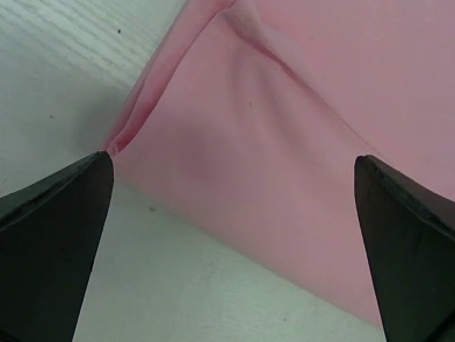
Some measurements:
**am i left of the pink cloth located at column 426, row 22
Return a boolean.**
True

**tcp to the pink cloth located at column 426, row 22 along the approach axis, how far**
About 0.150 meters

